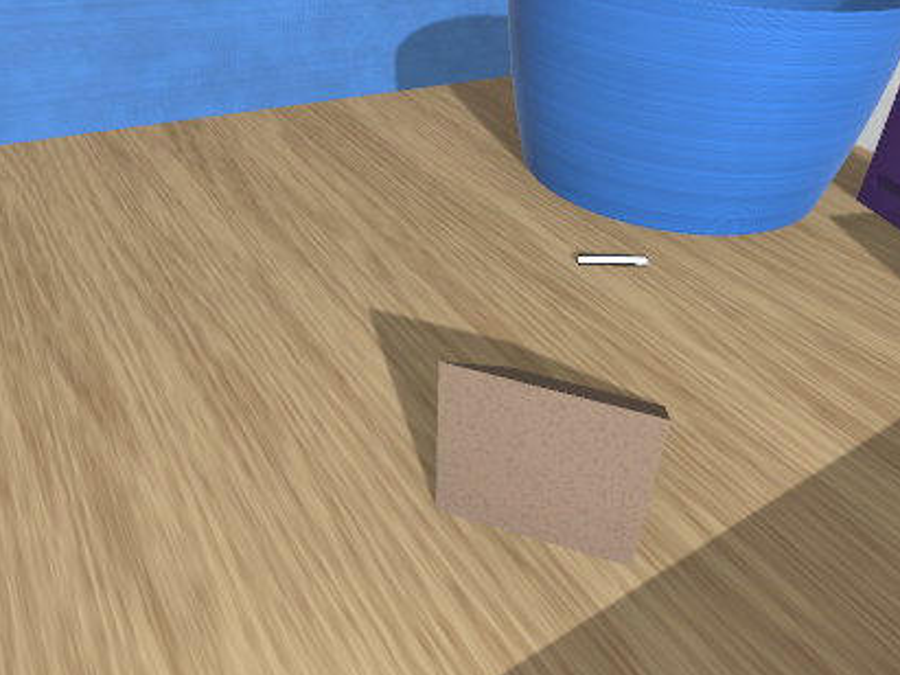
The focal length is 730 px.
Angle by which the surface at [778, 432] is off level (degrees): 0
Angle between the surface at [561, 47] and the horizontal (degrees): 84
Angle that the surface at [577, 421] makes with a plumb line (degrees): 0
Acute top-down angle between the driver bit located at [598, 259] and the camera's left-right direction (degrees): 0
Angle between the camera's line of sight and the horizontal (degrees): 37
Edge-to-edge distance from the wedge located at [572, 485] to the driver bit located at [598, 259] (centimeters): 9.2
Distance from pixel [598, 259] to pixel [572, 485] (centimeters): 18.1
